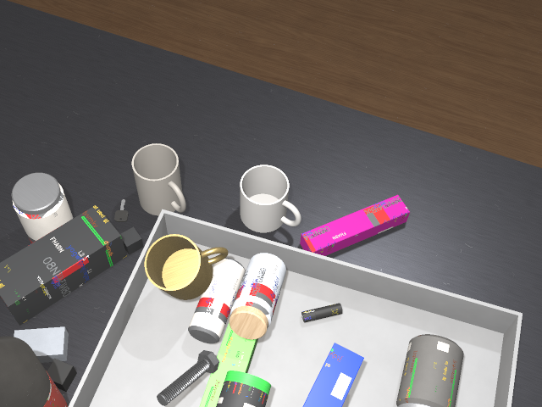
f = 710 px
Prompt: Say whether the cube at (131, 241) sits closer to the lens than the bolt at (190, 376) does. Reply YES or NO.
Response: NO

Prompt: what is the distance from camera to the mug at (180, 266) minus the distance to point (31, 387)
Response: The mug at (180, 266) is 28.4 centimetres farther back.

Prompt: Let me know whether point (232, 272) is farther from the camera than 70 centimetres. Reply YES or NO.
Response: YES

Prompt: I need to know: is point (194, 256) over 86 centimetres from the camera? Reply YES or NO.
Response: YES

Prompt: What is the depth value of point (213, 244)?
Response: Its depth is about 120.9 centimetres.

